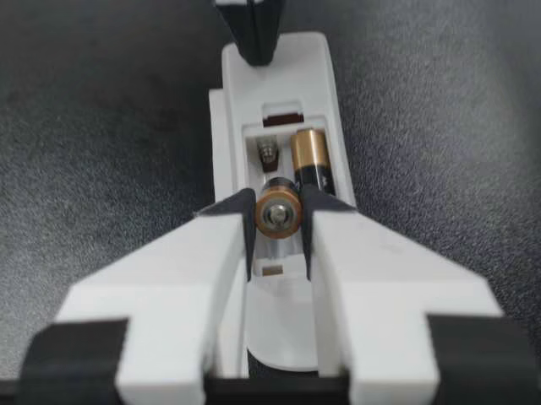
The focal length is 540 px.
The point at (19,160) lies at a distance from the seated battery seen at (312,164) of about 13.3 centimetres.
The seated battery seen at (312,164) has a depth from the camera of 19.7 centimetres.
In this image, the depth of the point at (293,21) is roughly 26.2 centimetres.
